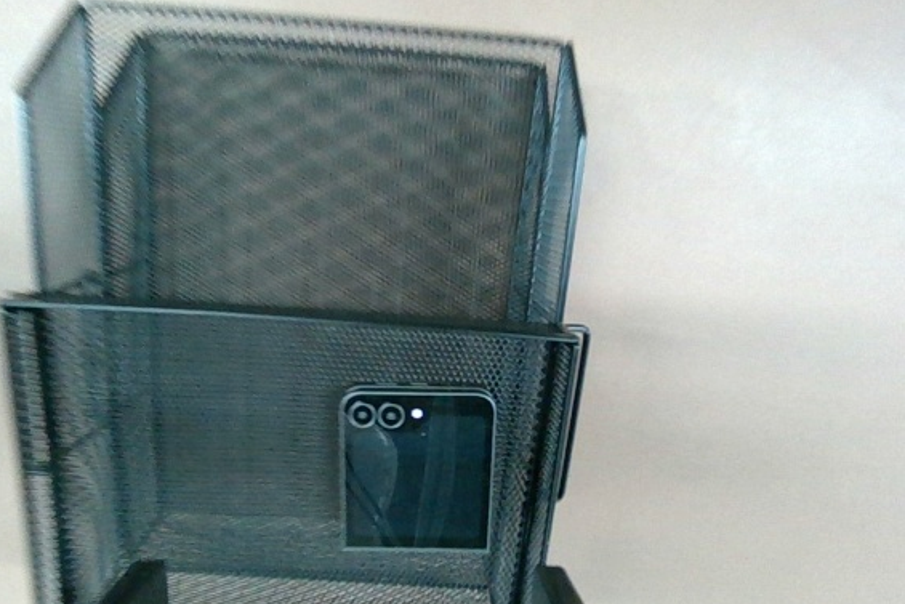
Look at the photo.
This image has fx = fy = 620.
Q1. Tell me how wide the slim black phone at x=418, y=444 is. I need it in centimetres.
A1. 7.1

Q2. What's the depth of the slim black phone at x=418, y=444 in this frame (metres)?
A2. 0.290

